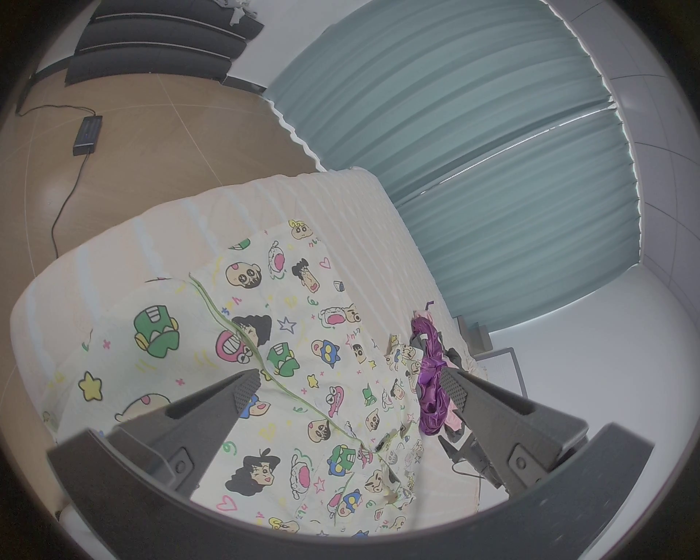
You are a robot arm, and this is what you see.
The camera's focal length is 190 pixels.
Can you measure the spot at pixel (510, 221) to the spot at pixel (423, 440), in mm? 1649 millimeters
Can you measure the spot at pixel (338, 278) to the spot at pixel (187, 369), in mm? 283 millimeters
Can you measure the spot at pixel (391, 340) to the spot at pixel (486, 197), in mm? 1444 millimeters
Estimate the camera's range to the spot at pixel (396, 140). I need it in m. 1.232 meters
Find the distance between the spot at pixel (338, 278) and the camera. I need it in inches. 14.5 inches
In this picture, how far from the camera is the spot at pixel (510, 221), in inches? 47.6 inches
